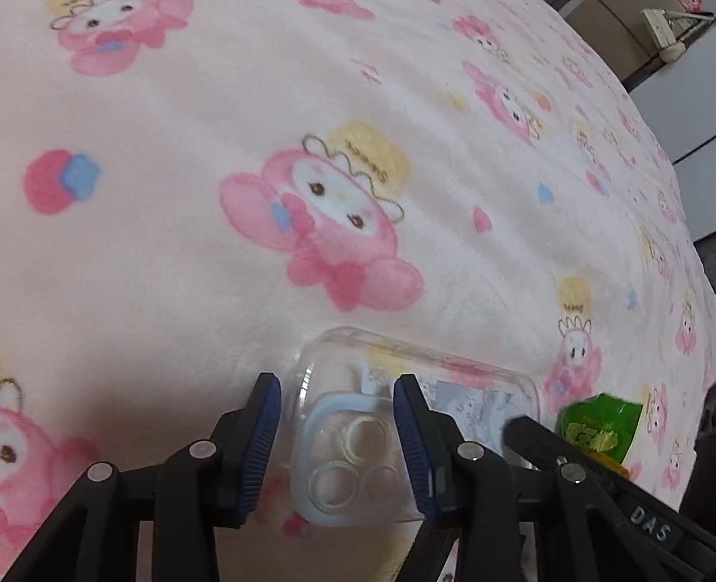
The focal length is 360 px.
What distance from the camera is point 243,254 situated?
0.394 feet

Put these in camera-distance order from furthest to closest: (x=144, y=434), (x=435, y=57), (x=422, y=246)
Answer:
(x=435, y=57) > (x=422, y=246) > (x=144, y=434)

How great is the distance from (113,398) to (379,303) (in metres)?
0.105

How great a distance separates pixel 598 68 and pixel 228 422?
40.56 inches

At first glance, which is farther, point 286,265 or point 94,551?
point 286,265

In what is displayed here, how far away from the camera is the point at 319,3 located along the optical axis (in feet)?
0.627

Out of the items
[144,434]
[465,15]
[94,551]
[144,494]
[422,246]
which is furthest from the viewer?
[465,15]

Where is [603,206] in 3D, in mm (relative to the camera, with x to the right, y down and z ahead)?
(223, -76, 257)

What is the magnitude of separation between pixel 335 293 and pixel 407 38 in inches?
8.62

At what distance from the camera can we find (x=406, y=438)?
3.91 inches

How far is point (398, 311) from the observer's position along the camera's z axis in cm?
14.6

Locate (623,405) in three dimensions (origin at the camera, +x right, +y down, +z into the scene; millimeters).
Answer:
(219, 92, 218)

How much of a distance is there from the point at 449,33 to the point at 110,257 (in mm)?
346

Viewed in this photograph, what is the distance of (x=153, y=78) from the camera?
115 millimetres

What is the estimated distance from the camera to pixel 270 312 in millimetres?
120

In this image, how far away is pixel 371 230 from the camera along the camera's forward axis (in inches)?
5.92

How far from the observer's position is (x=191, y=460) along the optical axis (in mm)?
68

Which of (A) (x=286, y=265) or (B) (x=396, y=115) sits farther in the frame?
(B) (x=396, y=115)

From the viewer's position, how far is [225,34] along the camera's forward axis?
0.141 meters

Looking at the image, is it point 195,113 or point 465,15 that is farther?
point 465,15

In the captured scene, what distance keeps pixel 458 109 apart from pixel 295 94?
0.115m

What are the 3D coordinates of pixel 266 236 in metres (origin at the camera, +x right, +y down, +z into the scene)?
(-0.034, -0.020, 0.126)

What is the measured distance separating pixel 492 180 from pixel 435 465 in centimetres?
18.0
